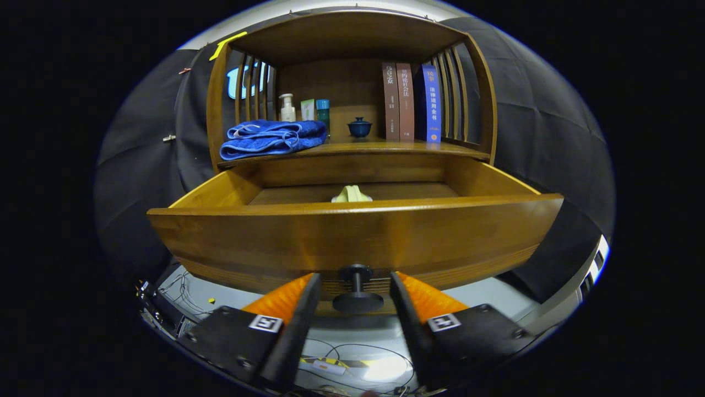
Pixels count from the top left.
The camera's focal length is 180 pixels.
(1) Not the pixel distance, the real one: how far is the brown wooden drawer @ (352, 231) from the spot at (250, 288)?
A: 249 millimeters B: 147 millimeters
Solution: B: 147 millimeters
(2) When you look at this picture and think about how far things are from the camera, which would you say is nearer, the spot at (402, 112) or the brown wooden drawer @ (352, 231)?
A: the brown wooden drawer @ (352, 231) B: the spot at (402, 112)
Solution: A: the brown wooden drawer @ (352, 231)
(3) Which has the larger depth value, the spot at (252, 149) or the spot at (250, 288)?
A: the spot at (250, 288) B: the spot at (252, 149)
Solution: B: the spot at (252, 149)
